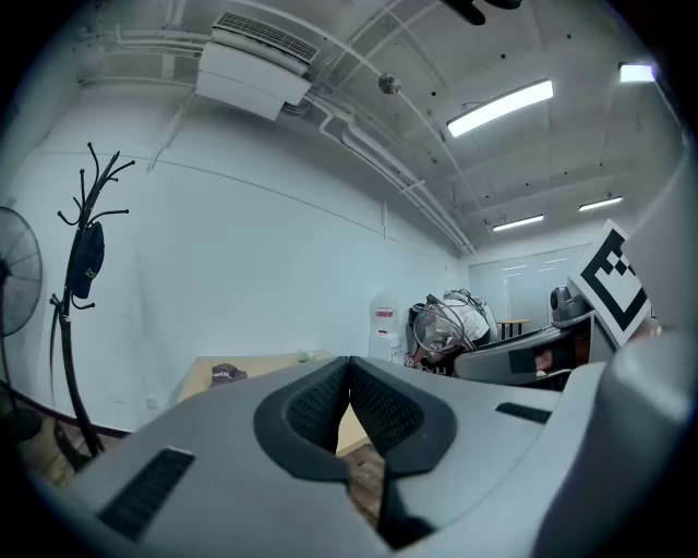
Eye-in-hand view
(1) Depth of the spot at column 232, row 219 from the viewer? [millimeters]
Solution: about 1240 mm
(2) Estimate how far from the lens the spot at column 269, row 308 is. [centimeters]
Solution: about 134.1 cm
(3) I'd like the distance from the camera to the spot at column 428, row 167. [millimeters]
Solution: about 3253 mm
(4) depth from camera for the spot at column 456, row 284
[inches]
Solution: about 188.7 in
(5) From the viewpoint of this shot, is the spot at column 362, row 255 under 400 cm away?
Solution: yes
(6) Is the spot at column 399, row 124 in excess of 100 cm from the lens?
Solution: yes
